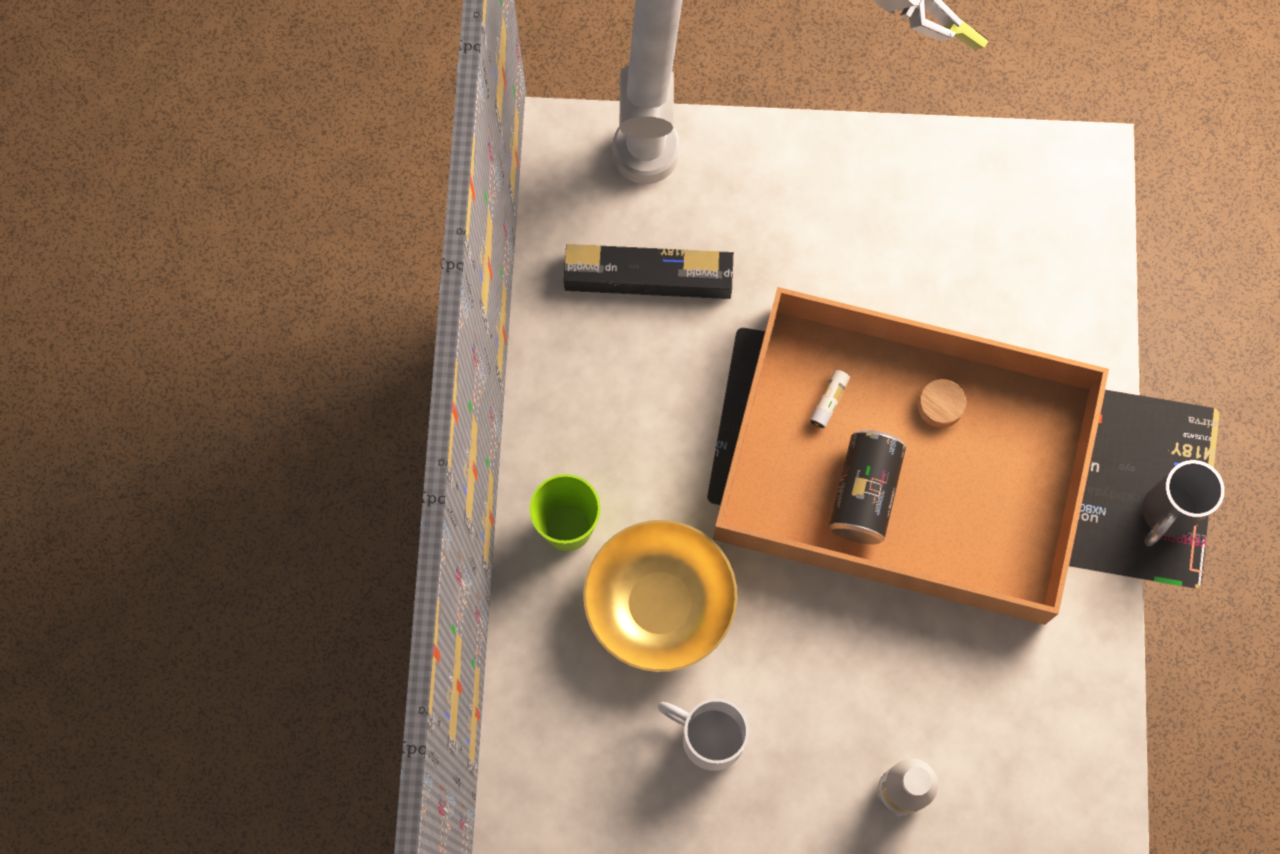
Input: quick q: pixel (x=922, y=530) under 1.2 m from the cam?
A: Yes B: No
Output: B
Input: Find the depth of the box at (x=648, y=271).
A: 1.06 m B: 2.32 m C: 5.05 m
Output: B
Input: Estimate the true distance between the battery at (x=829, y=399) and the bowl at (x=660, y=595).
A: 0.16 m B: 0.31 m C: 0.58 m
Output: B
